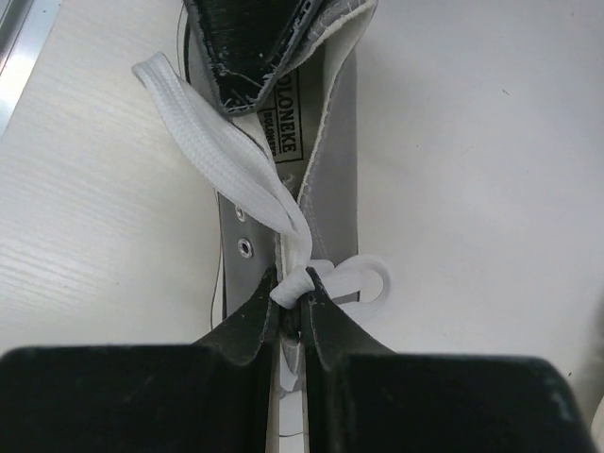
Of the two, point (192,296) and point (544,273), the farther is point (544,273).
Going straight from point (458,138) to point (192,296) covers 214 millimeters.
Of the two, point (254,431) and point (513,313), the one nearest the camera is point (254,431).
